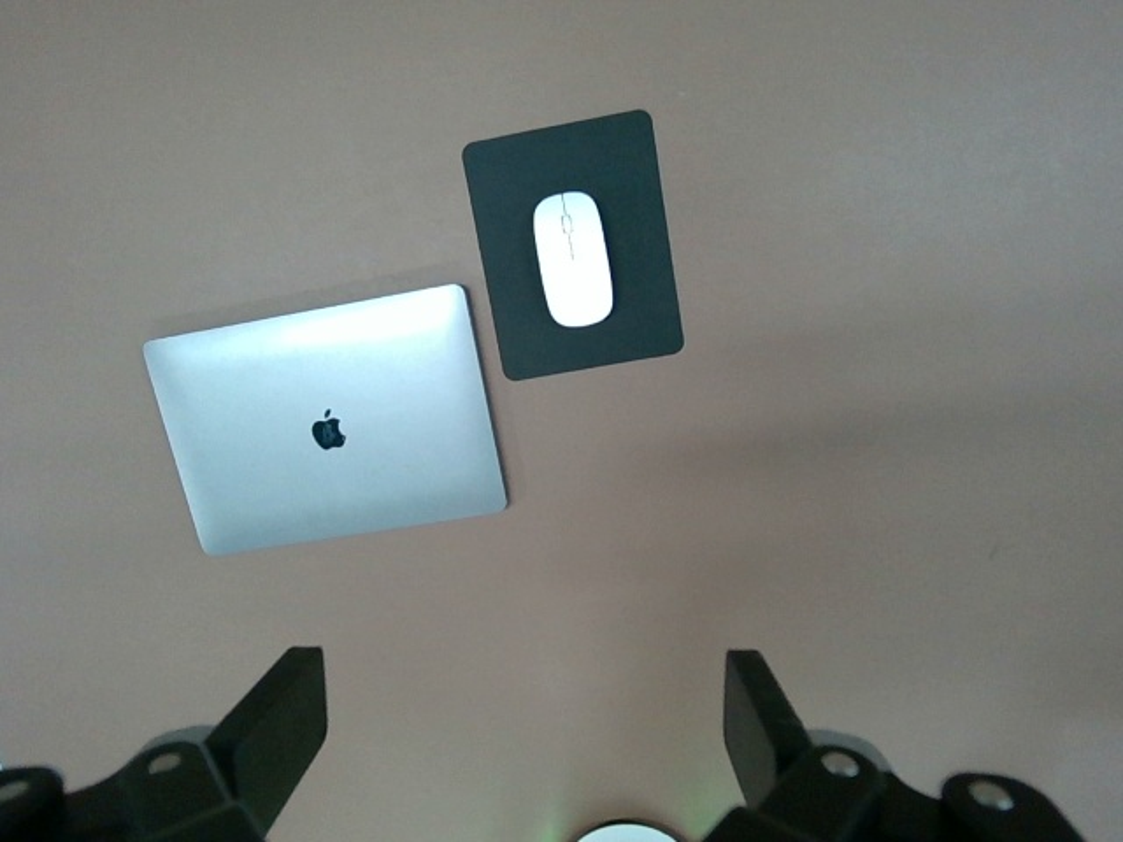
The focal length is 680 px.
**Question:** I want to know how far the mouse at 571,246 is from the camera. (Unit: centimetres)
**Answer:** approximately 57.5 cm

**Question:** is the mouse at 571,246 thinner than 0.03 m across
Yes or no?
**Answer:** no

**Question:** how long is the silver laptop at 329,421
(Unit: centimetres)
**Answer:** approximately 30.3 cm

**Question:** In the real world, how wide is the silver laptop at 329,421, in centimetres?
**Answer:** approximately 20.9 cm

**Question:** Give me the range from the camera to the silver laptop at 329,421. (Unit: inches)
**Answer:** approximately 24.6 in

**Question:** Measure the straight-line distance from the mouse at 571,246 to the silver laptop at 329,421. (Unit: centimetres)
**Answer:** approximately 27.1 cm

